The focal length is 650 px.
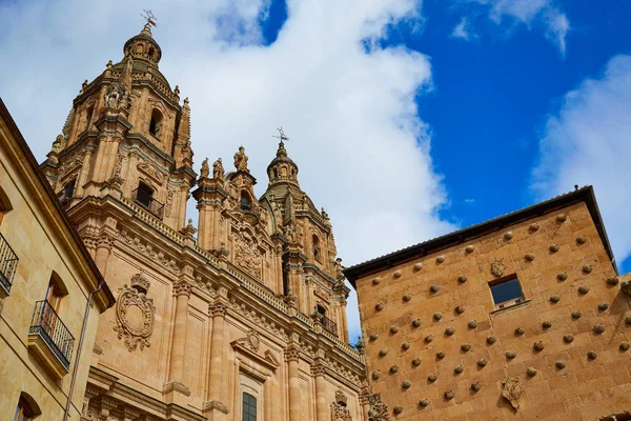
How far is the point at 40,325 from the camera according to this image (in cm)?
1238

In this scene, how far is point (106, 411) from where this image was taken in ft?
61.7

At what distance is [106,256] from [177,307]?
3.45 metres

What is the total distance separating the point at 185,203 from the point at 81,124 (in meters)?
6.62

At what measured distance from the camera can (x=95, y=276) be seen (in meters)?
15.5

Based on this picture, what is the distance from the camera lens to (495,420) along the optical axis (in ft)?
36.0

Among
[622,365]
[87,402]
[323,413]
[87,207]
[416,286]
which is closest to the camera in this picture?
[622,365]

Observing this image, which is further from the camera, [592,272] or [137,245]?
[137,245]

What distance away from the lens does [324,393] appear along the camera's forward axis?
2897cm

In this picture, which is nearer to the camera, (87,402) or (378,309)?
(378,309)

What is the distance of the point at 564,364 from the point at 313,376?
19.6 m

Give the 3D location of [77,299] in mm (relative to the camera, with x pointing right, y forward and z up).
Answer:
(-5392, 14781, -2012)

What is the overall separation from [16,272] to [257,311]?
1571cm

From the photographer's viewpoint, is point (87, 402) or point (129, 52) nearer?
point (87, 402)

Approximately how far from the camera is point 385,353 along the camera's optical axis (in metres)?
12.7

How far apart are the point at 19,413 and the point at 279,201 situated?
26.4 metres

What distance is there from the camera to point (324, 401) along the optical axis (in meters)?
28.7

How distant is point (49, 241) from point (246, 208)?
19.1 m

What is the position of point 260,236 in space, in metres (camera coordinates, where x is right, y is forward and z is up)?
(-2.67, 31.58, -1.25)

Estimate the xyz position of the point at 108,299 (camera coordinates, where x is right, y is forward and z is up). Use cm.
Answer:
(-528, 1667, -227)

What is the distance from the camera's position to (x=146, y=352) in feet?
71.5

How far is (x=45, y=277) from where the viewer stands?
13.3 m

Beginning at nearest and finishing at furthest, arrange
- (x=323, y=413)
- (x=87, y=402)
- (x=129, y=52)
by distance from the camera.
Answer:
(x=87, y=402)
(x=323, y=413)
(x=129, y=52)
